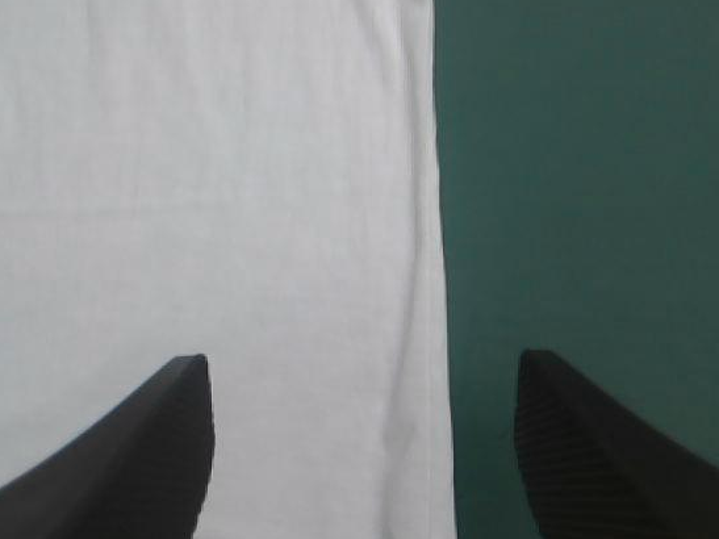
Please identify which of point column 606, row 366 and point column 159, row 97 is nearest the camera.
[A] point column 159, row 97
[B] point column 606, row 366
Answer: [B] point column 606, row 366
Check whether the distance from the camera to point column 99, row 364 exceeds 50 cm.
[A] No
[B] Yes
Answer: [A] No
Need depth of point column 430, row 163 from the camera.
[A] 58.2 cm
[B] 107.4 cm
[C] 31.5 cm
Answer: [C] 31.5 cm
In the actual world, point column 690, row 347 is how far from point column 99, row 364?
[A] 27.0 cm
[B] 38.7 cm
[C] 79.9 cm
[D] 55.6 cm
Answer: [A] 27.0 cm
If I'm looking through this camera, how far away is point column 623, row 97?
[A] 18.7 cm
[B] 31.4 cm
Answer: [B] 31.4 cm
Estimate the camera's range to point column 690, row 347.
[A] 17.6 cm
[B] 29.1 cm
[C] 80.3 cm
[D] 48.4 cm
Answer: [B] 29.1 cm
